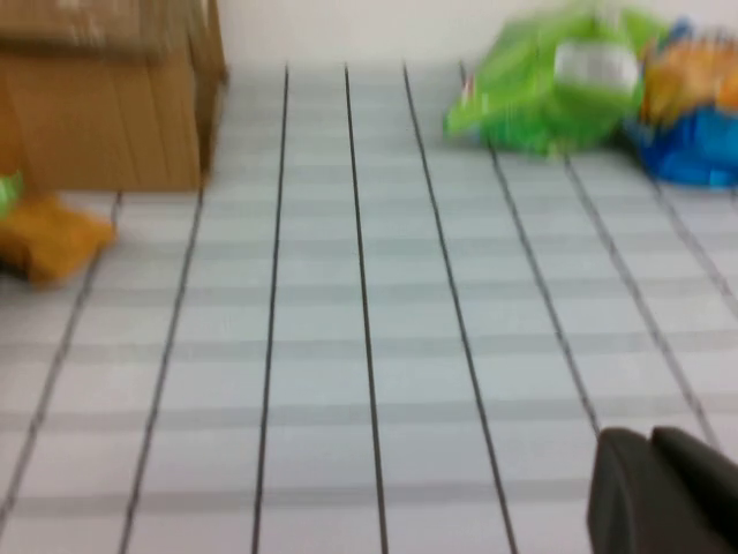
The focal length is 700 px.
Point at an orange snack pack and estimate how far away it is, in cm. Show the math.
Pixel: (52, 237)
Edge pixels: (22, 271), (59, 201)
Size in pixels = sqrt((59 - 22)**2 + (271 - 201)**2) = 79 px
True size ~ 4.3 cm
Depth = focal length * true size / size in pixels = 700 * 4.3 / 79 = 38.1 cm
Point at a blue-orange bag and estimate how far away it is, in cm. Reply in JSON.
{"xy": [692, 104], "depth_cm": 42.4}
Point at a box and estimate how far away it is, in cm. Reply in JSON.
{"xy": [104, 104], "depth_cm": 37.7}
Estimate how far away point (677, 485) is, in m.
0.095
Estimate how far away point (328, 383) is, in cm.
31.8
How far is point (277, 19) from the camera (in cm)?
54.4
